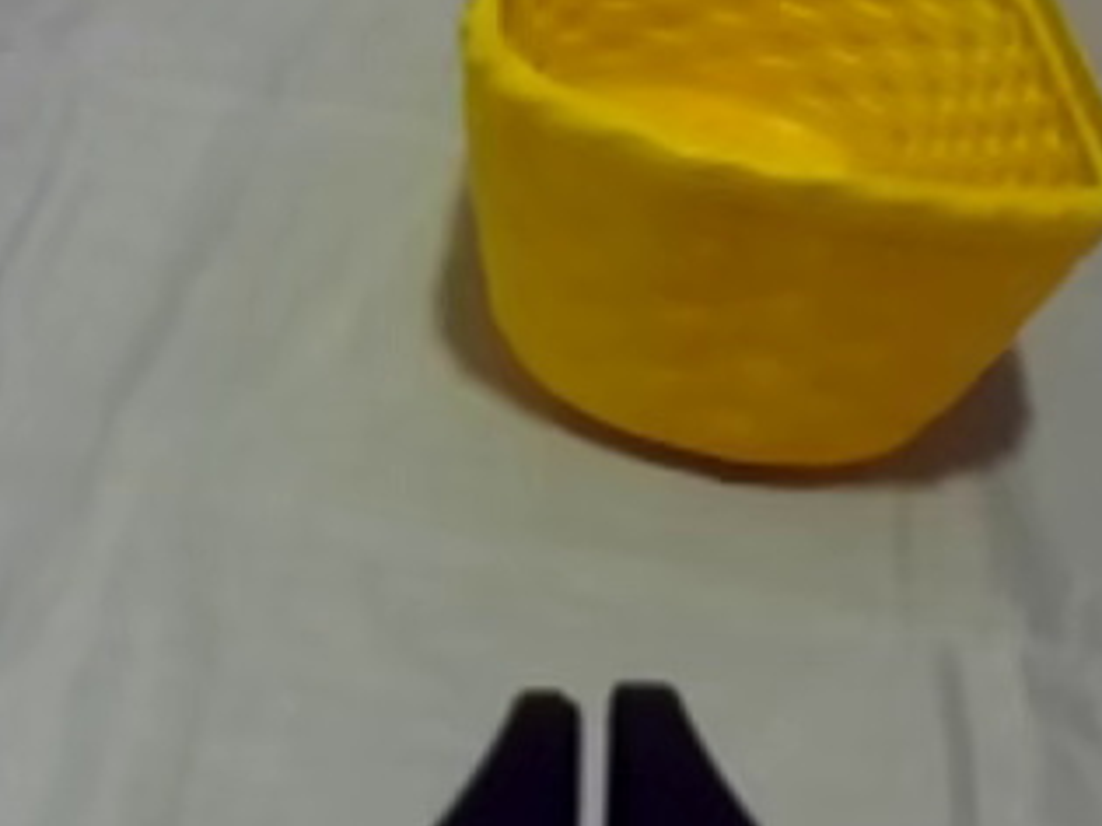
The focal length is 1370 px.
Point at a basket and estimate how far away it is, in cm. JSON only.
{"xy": [841, 225], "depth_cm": 30.1}
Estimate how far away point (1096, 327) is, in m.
0.468
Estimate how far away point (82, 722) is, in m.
0.281
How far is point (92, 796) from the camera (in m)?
0.270
